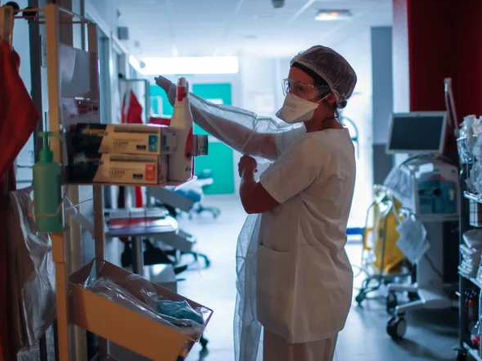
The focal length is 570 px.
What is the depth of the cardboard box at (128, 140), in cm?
147.8
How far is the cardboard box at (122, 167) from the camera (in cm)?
147.3
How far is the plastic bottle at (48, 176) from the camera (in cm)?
138.1
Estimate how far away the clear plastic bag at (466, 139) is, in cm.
293.0
